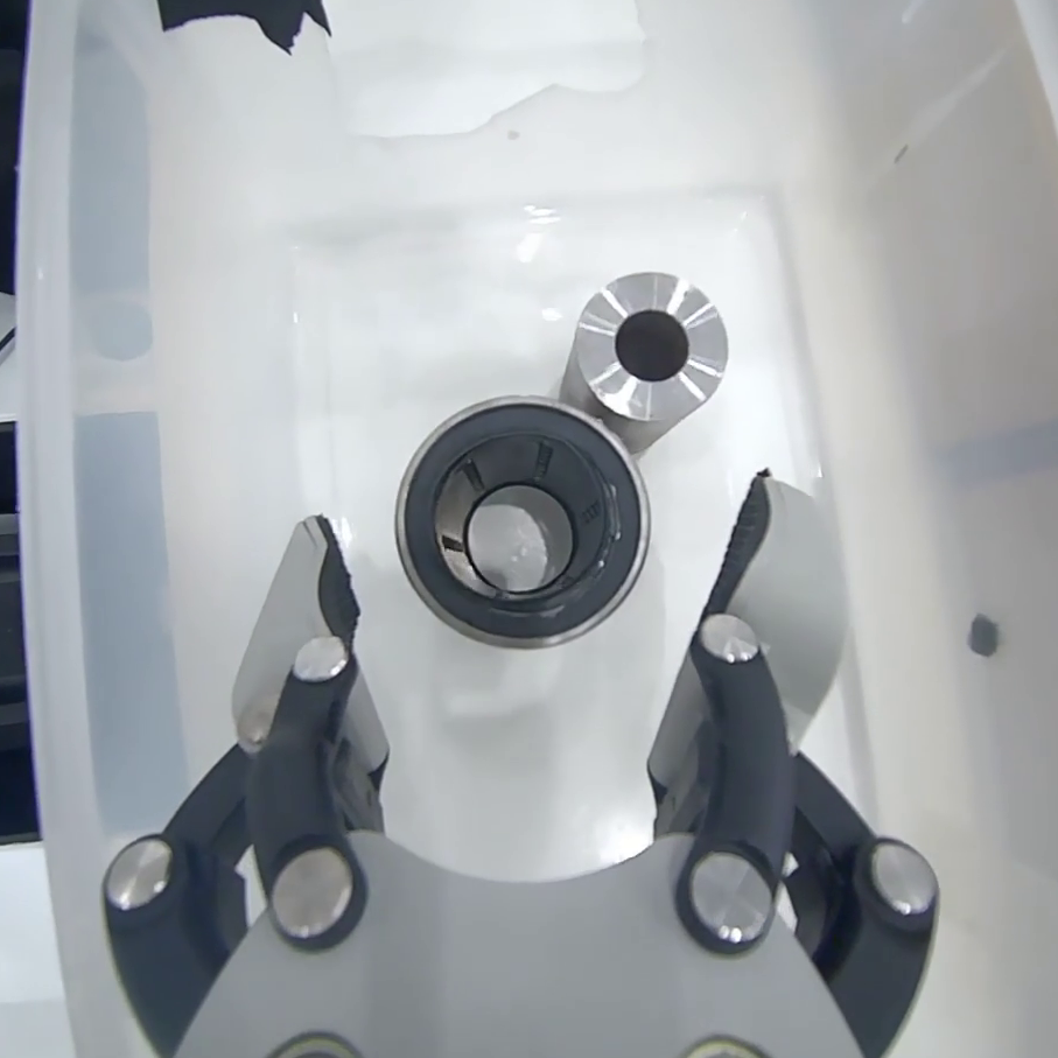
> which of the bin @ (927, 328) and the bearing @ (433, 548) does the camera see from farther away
the bin
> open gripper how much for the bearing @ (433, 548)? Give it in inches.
about 2 in
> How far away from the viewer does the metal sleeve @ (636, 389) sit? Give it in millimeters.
about 135 mm
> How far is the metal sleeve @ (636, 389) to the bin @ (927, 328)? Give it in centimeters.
about 8 cm
